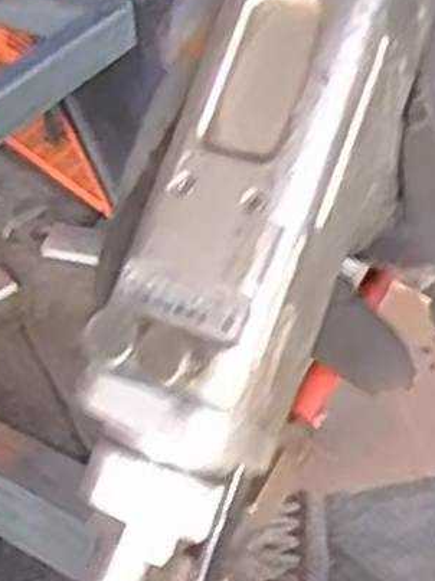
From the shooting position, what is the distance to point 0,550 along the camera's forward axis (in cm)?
144.8

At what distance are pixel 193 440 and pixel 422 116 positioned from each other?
3.48 inches

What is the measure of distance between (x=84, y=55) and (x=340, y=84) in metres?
0.868

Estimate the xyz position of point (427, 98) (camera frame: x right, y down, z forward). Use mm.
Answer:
(45, -42, 229)

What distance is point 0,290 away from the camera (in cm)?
193.3

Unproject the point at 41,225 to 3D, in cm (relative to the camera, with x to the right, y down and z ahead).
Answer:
(-34.9, -12.9, 207.2)

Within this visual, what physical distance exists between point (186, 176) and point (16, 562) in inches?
51.94

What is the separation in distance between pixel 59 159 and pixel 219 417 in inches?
65.32

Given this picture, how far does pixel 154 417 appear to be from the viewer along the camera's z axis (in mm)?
195

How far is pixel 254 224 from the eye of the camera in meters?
0.197

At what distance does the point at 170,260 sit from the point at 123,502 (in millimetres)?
47

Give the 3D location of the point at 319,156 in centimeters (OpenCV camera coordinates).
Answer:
(1.9, -2.5, 20.0)

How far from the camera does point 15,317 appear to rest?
183.6 centimetres

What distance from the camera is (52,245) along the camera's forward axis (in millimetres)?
1953

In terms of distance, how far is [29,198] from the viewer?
6.756 ft

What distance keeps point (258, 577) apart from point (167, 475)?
995mm

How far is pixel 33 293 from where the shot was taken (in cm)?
186.5

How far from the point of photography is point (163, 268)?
0.204 metres
